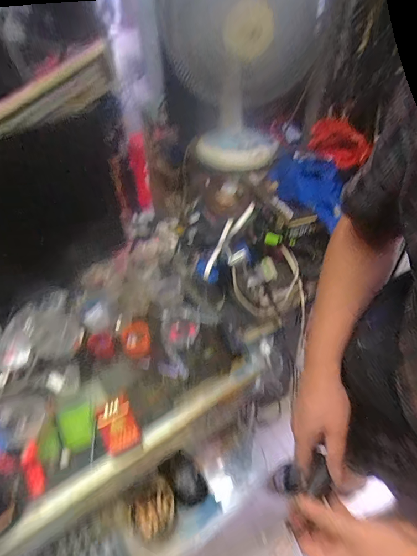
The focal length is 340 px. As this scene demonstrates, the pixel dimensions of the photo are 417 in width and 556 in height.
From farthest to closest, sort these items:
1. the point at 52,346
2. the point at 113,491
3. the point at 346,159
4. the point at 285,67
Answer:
the point at 285,67
the point at 346,159
the point at 52,346
the point at 113,491

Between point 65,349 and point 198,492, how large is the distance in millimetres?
374

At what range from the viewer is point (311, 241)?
35.91 inches

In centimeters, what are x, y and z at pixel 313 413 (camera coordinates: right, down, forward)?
(14.2, 18.3, 46.0)

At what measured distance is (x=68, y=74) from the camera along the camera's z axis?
1.928 feet

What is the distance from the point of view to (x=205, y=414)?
641mm

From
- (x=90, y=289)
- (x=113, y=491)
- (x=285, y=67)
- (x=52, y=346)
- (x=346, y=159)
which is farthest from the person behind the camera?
(x=285, y=67)

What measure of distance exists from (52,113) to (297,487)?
1343 mm

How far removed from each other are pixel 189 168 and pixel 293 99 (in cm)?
50.7

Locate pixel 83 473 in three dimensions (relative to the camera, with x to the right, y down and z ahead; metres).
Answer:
(-0.206, 0.322, 0.560)

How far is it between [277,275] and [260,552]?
0.94 m

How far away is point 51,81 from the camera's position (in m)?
0.58

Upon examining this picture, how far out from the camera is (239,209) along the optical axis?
0.95 meters

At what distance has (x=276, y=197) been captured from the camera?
0.94 meters

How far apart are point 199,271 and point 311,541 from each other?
0.61 meters

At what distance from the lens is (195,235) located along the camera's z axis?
0.97m

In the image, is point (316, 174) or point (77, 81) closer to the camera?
point (77, 81)

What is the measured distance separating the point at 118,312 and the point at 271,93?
0.91 m

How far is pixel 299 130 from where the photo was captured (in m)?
1.22

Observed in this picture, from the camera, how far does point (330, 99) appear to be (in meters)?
0.99

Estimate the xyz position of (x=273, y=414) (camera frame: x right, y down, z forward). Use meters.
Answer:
(0.228, 0.479, 1.195)

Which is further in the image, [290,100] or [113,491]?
[290,100]

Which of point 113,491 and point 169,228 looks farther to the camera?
point 169,228
